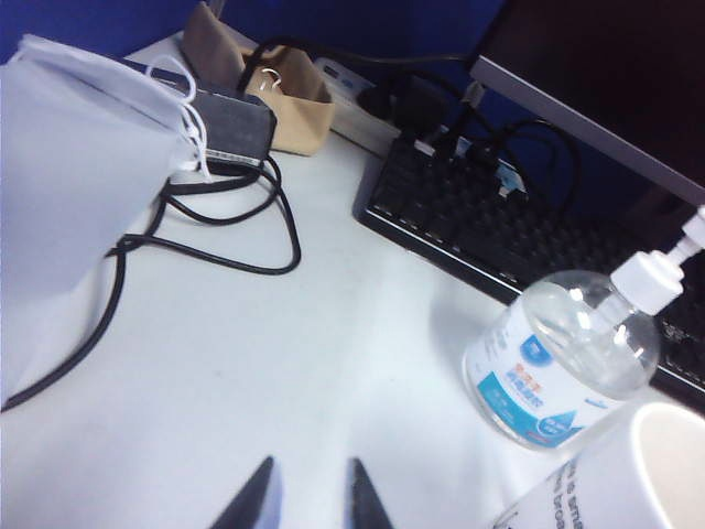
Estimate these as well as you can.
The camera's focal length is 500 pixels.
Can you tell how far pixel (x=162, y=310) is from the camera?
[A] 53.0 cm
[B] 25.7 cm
B
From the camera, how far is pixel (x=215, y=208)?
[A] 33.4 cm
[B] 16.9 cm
A
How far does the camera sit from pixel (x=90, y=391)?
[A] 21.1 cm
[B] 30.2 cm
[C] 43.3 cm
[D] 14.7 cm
A
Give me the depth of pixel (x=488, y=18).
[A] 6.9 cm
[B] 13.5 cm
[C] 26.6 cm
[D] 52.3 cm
D
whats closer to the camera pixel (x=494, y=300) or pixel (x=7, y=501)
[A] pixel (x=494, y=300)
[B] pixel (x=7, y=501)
B
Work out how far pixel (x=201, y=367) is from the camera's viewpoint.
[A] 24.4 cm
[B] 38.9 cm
A
